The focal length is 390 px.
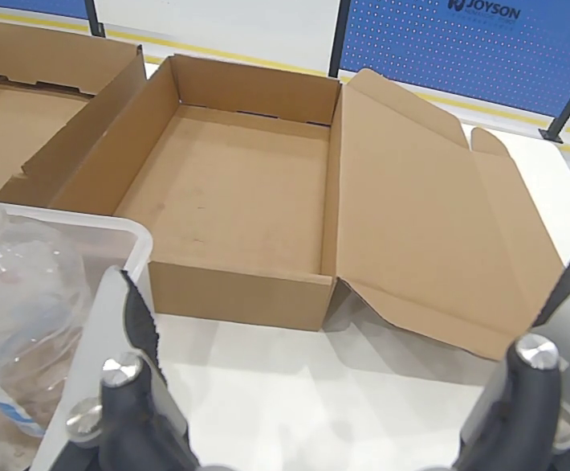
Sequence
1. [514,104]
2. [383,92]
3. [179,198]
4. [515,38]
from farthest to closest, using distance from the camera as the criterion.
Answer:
[514,104] > [515,38] > [383,92] > [179,198]

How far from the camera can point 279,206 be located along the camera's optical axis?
16.19 inches

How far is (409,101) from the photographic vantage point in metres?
0.511

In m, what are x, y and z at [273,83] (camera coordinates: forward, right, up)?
(0.497, -0.013, 0.192)

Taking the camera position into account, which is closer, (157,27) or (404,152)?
(404,152)

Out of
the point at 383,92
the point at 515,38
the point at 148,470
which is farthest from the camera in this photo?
the point at 515,38

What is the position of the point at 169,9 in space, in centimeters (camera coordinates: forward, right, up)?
(234.7, -67.0, 132.6)

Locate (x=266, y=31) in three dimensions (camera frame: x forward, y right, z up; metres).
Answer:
(2.322, -0.101, 1.205)

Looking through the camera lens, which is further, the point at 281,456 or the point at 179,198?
the point at 179,198

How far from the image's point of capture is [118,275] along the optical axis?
109 millimetres

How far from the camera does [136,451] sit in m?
0.068

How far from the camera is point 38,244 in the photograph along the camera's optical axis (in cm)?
16.9

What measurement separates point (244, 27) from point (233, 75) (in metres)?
2.112

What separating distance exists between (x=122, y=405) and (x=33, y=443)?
0.233 metres

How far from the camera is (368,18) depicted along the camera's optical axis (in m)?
2.143

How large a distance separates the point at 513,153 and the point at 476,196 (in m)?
0.164

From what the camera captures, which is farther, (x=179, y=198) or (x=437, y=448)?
(x=179, y=198)

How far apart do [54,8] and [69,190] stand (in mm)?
2833

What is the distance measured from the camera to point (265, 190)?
427 millimetres

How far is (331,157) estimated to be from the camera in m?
0.446

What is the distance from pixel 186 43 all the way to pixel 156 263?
2559mm

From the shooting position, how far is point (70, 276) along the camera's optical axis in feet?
0.590

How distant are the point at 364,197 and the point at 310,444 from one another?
203mm
